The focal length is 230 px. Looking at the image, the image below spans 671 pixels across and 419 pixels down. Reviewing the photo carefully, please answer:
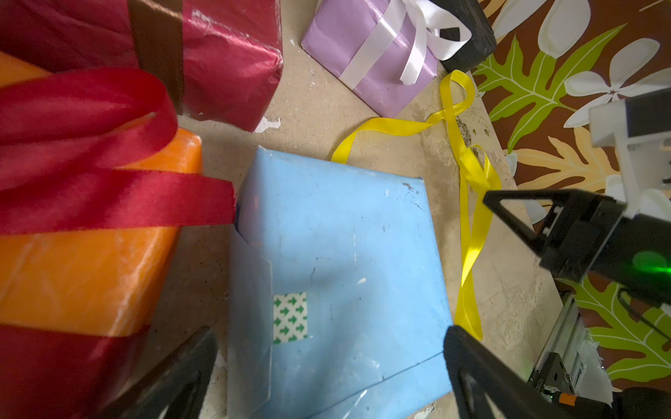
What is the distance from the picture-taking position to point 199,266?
0.156 metres

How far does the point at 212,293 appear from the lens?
156 mm

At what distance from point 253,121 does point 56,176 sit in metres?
0.127

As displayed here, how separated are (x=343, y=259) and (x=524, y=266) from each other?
467 mm

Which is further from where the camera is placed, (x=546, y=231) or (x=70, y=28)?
(x=546, y=231)

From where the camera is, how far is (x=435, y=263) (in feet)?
0.543

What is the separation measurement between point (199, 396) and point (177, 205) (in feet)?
0.215

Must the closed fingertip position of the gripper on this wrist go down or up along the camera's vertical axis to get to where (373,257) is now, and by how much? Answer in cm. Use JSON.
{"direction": "up", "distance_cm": 2.3}

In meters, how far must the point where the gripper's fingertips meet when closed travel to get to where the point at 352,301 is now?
0.027

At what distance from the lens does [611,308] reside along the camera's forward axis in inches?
18.78

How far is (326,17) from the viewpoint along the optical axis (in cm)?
23.1

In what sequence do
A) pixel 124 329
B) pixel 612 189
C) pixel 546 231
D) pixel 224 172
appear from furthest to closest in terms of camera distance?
pixel 612 189 → pixel 546 231 → pixel 224 172 → pixel 124 329

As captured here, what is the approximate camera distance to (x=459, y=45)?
237 mm

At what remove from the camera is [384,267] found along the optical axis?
0.138 m

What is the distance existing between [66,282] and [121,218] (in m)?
0.021

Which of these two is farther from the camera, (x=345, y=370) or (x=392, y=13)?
(x=392, y=13)

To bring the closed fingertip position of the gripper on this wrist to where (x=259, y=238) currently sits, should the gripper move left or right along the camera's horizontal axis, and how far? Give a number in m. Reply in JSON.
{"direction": "left", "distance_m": 0.035}

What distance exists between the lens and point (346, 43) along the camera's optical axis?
0.800 ft

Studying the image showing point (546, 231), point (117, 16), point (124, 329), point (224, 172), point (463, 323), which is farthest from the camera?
point (463, 323)

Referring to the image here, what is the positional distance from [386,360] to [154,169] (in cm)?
13.3

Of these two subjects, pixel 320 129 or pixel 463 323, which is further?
pixel 463 323

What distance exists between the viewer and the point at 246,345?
0.112 metres

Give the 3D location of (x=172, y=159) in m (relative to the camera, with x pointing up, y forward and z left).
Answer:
(0.018, 0.093, 0.064)

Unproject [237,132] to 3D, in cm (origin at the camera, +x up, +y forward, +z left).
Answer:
(5.8, 19.5, 8.0)

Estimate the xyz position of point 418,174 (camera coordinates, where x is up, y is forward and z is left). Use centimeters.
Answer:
(4.2, 32.2, -11.6)

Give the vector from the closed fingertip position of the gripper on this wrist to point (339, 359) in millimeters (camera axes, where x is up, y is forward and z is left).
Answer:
(-16, 14, -2)

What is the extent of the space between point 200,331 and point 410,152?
1.005 ft
